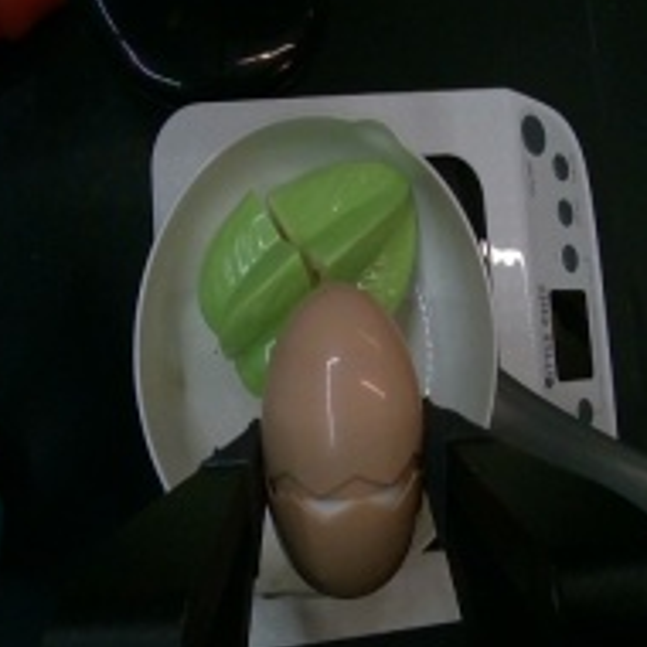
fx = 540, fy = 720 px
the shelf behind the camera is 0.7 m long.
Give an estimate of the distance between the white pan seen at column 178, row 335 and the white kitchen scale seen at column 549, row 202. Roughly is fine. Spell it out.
Sixteen centimetres.
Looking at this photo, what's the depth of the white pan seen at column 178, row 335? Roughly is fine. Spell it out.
Eighteen centimetres.
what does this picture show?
a gripper is holding a brown toy-looking egg with a zigzag crack over a white pan that has a green star fruit-like piece in it, with a white scale underneath.
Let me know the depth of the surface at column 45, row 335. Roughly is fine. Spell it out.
Twenty-three centimetres.
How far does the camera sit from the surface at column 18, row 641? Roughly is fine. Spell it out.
Twenty-two centimetres.
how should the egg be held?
grip it gently by its sides so it doesn't slip or come apart at the crack.
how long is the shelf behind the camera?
0.7 m
